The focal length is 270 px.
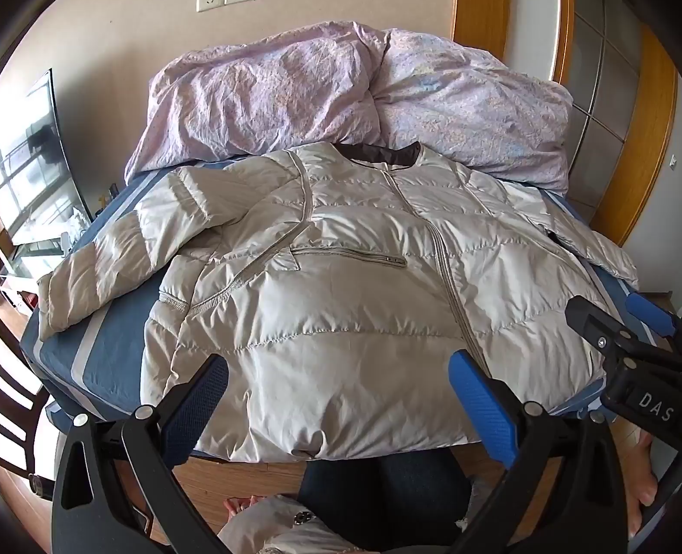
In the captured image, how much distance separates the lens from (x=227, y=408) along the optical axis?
0.17 meters

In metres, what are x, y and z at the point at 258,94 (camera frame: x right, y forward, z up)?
(-0.174, 0.447, 0.384)

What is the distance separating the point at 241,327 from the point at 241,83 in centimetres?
53.7

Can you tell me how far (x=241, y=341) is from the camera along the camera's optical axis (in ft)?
0.65

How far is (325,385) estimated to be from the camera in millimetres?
154

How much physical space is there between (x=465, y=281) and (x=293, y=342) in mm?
185

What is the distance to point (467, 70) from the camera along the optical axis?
1.375 ft

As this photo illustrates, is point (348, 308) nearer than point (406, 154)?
Yes

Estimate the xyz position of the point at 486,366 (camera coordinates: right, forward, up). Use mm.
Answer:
(118, 184, -72)

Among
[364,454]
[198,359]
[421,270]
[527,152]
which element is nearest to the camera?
[364,454]

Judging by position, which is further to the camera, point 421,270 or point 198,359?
point 421,270

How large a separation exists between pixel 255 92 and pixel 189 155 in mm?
203

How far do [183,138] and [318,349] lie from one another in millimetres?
568

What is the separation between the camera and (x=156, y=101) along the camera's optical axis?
438 millimetres

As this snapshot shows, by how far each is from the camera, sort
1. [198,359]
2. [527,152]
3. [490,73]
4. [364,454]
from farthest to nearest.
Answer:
1. [527,152]
2. [490,73]
3. [198,359]
4. [364,454]

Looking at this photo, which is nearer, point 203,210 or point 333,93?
point 203,210

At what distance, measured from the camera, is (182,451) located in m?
0.06

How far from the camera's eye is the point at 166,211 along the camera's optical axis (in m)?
0.29

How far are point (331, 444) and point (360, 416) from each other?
2.5 cm

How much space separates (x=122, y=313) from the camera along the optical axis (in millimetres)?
236

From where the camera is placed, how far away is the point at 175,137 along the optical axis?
0.46 meters

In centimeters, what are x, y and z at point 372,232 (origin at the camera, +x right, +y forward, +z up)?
(3.4, 28.1, 4.7)

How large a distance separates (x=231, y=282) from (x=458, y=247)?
0.24 metres
